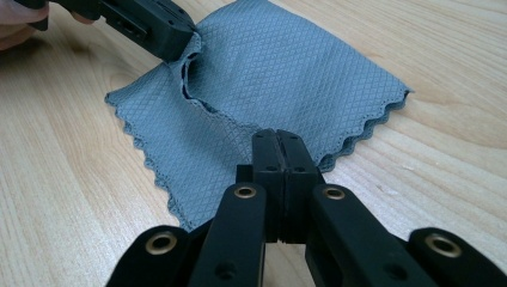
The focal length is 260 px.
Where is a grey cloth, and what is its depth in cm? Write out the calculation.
Location: (264, 74)
Edge pixels: (156, 181), (337, 39)
Size in pixels = sqrt((337 - 156)**2 + (181 - 39)**2) = 230 px
Physical size ~ 11.5 cm
Distance from the camera = focal length * physical size / size in pixels = 260 * 11.5 / 230 = 13.0 cm
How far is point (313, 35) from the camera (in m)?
0.136
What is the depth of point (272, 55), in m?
0.135
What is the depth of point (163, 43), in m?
0.136
